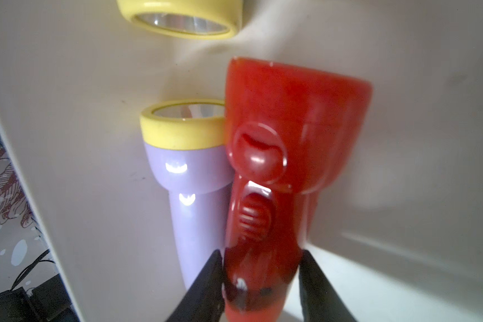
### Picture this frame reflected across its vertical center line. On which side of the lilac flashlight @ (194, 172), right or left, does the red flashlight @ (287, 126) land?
left

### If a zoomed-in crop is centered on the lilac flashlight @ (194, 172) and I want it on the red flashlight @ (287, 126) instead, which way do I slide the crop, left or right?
right

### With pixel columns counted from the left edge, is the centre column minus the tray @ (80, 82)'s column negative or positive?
positive

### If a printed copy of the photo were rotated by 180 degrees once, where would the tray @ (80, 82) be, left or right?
right

